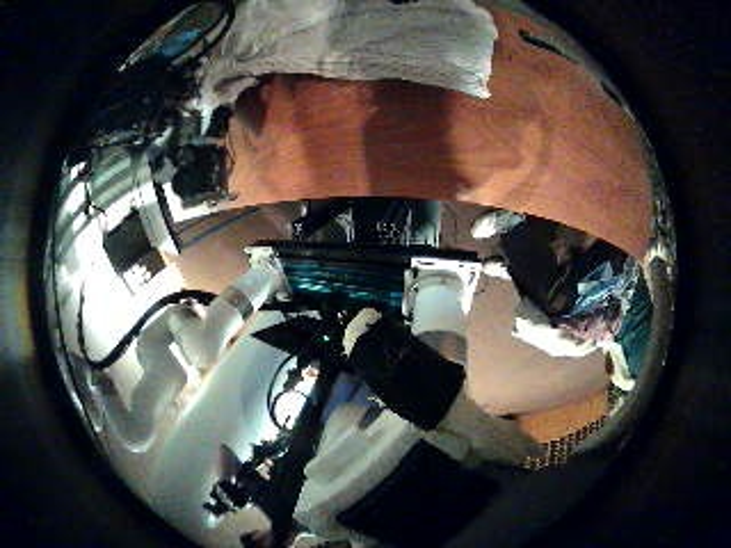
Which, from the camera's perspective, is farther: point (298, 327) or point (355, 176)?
point (298, 327)

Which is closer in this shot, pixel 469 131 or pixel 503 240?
pixel 469 131

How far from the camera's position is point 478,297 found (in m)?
1.097

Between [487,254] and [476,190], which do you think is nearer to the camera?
[476,190]

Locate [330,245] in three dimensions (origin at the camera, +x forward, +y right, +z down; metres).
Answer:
(0.385, -0.066, -0.055)

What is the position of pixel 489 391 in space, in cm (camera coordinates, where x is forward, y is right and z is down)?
(180.8, 194.9, 182.2)

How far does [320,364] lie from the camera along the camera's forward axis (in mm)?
306

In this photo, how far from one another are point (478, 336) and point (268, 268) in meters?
1.707

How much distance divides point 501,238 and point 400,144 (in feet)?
2.650

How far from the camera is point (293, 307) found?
0.510 m

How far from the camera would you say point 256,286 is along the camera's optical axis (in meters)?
0.401

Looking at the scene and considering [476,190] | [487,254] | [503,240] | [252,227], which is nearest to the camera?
[476,190]

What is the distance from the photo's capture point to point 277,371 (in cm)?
64.0

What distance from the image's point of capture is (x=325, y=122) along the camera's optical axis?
17.9cm

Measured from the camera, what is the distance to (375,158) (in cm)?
19.1

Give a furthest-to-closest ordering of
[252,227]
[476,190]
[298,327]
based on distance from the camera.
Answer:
[252,227], [298,327], [476,190]

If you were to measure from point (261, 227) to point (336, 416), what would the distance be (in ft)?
5.292

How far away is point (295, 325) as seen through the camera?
515 millimetres

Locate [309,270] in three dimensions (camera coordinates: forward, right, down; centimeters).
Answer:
(42.3, -12.5, 0.2)

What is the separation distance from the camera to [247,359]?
58.0 centimetres

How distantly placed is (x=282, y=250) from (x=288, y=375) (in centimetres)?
29.1

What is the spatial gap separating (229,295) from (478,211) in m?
1.094

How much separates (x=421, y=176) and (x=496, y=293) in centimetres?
126.7
